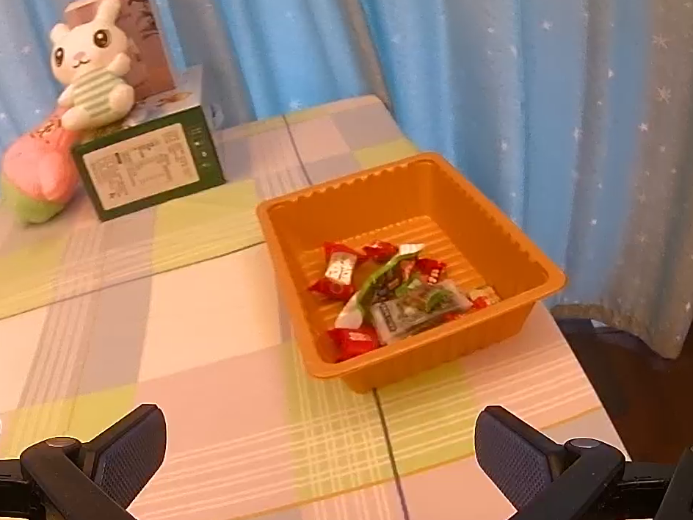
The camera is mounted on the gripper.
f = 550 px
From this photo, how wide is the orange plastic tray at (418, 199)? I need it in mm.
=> 215 millimeters
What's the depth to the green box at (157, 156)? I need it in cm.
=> 75 centimeters
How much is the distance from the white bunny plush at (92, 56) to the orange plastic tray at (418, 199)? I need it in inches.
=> 19 inches
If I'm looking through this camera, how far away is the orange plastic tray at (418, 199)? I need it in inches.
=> 24 inches
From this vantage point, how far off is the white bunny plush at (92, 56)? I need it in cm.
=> 69 centimeters
